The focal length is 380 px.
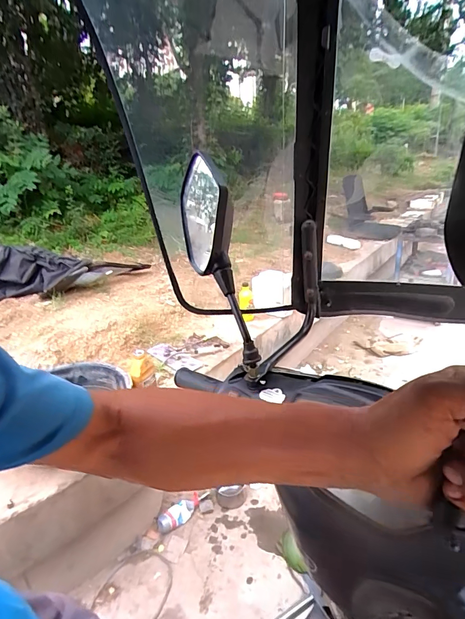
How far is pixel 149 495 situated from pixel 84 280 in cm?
146.4

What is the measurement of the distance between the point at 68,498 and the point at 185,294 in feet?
4.400

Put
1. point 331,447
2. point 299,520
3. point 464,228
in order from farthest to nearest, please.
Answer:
1. point 299,520
2. point 331,447
3. point 464,228

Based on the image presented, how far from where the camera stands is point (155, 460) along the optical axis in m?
0.331

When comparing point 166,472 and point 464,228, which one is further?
point 166,472

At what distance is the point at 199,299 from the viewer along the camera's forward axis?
7.569 feet

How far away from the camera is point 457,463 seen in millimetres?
226

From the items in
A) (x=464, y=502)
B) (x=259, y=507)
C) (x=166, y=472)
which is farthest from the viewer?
(x=259, y=507)

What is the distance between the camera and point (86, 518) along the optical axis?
3.816 feet

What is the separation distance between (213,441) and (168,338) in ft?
5.313

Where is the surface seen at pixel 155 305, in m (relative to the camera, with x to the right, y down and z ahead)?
(-0.426, -0.021, 2.090)

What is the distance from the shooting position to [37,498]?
106.1 cm

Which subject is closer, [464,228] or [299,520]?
[464,228]

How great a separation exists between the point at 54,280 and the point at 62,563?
1428mm

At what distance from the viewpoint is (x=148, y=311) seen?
78.96 inches

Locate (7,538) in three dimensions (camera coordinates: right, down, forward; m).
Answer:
(-0.643, 0.654, 1.075)

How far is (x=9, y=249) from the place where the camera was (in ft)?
7.098

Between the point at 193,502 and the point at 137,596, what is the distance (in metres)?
0.371

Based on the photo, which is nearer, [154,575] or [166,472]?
[166,472]

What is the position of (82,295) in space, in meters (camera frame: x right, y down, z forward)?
(-0.881, -0.080, 2.210)

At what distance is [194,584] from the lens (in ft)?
4.200

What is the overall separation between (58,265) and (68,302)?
0.262 m

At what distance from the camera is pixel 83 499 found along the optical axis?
46.04 inches
